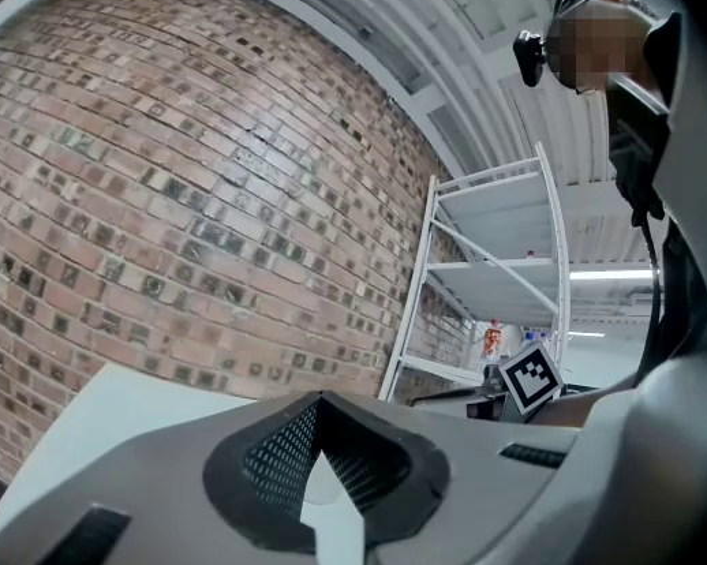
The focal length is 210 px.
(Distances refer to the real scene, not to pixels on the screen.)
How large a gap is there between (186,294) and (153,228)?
7.30 inches

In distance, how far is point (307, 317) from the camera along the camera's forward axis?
2.099 feet

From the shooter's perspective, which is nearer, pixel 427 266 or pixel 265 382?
pixel 265 382

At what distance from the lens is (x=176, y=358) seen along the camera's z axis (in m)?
0.383

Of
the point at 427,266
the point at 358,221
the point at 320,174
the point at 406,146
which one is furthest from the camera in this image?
the point at 406,146

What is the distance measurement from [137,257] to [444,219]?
1.381m

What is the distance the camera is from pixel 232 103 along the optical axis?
457 millimetres

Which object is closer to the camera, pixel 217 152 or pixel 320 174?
pixel 217 152

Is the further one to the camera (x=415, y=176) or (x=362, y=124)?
(x=415, y=176)

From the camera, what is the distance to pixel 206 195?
436mm

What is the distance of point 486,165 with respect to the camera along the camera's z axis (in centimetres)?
147.5

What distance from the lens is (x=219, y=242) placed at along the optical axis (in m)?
0.463

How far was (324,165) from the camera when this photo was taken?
2.254 feet

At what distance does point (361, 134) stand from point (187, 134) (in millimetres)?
702

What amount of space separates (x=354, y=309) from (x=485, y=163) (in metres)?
1.687

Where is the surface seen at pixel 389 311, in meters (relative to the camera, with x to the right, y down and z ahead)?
(0.160, 0.129, 0.907)

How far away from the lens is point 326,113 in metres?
0.697

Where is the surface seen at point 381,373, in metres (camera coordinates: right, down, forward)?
(0.131, 0.403, 0.880)

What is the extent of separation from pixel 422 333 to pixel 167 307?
1.119 m

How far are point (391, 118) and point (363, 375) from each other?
1320mm

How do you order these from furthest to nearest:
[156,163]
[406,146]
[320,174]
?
[406,146] → [320,174] → [156,163]

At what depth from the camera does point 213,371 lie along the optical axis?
0.444 metres

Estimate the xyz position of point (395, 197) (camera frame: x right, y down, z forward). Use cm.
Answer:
(20.5, -40.7, 94.9)
